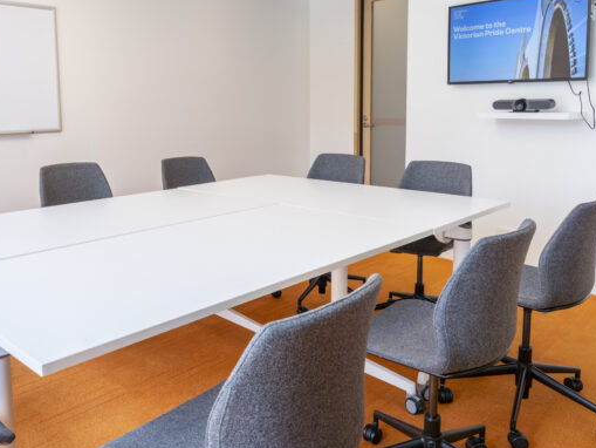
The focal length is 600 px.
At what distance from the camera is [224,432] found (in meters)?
1.16

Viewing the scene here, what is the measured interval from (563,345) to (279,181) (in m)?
2.01

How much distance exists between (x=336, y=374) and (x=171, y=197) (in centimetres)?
239

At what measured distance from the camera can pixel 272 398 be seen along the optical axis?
1.17m

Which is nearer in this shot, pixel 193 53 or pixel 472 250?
pixel 472 250

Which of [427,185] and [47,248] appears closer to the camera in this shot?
[47,248]

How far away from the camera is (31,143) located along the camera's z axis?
449cm

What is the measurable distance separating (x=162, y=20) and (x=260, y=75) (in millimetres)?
1362

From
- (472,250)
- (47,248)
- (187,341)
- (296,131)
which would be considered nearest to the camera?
(472,250)

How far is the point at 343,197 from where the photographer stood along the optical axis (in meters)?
3.44

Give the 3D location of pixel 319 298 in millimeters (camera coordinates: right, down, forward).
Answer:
(136, 533, 4326)

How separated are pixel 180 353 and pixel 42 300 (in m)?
1.80

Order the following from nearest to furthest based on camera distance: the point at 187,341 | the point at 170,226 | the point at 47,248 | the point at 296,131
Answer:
the point at 47,248 → the point at 170,226 → the point at 187,341 → the point at 296,131

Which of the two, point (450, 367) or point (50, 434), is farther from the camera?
point (50, 434)

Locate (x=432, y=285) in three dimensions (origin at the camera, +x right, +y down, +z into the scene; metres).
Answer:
(0.99, 0.46, 4.65)

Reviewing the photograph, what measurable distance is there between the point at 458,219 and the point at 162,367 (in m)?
1.68

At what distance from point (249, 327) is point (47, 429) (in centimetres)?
131

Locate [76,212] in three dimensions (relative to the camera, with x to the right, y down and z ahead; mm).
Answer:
(-1150, -57, 2999)

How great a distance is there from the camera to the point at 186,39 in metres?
5.53

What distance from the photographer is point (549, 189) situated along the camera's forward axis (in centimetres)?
460

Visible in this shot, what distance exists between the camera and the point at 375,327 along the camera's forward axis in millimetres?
2217

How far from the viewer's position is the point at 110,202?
3.34m

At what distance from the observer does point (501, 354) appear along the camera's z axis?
6.72 feet
